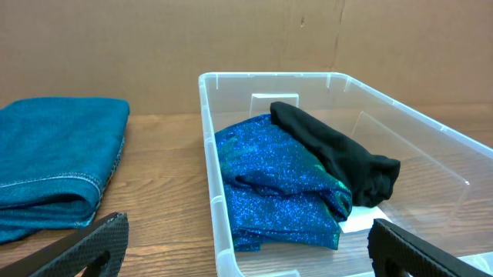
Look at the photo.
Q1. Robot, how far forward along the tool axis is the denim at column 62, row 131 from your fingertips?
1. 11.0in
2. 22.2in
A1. 1

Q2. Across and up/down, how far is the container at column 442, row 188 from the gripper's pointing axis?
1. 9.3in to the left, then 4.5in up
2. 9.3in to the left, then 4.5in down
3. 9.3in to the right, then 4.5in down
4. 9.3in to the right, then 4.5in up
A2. 3

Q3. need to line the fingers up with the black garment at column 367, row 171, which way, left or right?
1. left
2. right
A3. 2

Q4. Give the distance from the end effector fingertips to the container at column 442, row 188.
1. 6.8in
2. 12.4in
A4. 2

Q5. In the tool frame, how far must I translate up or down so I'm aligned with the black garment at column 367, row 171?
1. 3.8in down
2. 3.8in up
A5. 1

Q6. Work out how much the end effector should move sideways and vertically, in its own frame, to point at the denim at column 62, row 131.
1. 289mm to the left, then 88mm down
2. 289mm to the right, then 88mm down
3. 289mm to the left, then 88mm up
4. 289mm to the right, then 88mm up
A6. 1

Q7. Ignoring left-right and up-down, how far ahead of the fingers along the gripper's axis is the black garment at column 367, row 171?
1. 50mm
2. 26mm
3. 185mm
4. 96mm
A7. 3

